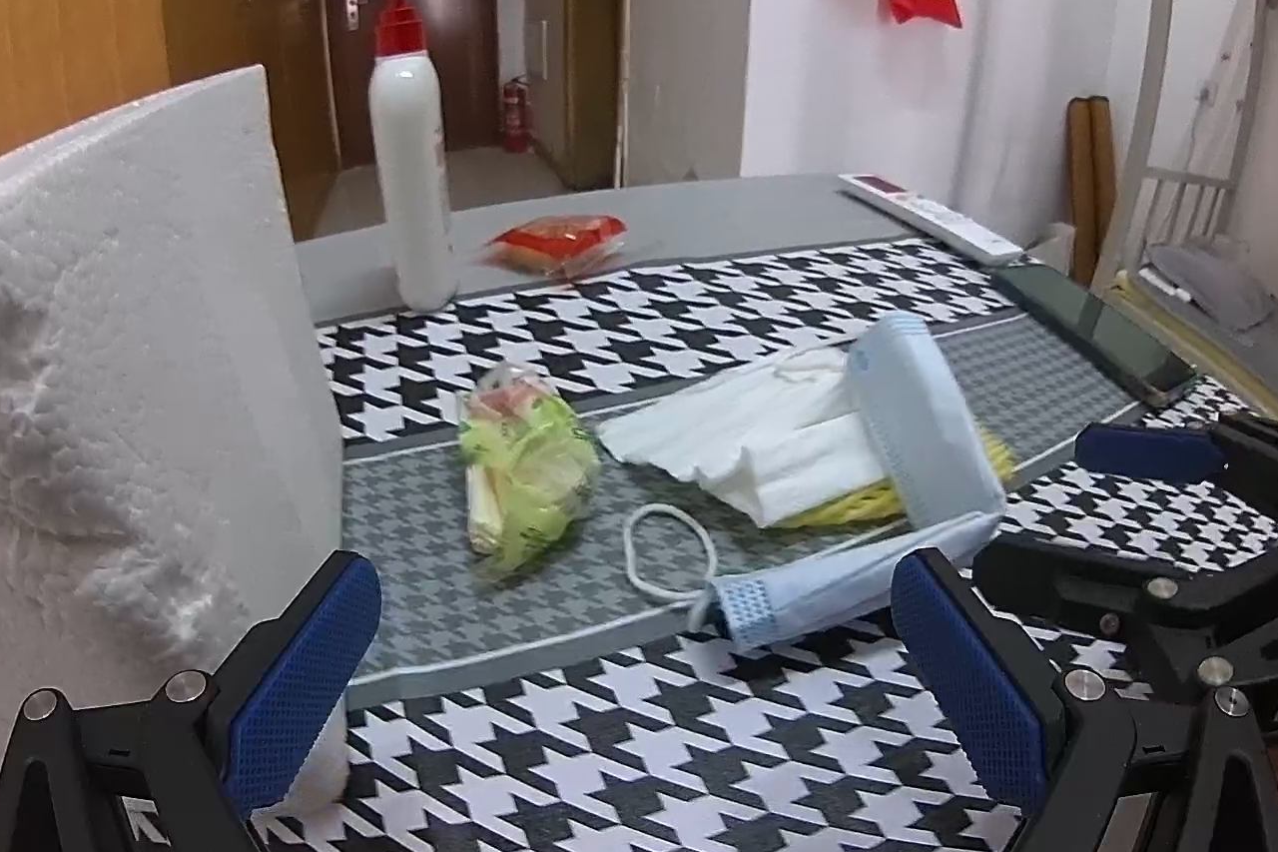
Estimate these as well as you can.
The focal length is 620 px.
1. Please say whether the green plastic tissue packet at (527, 451) appears left or right of the white foam box at (144, 451) in the photo.
right
2. Please say whether the green plastic tissue packet at (527, 451) is narrow enough for gripper fingers that open to 0.09 metres. Yes or no?
yes
3. The white foam box at (144, 451) stays put while the green plastic tissue packet at (527, 451) is moved to it. Is that move closer to the camera or farther from the camera?
closer
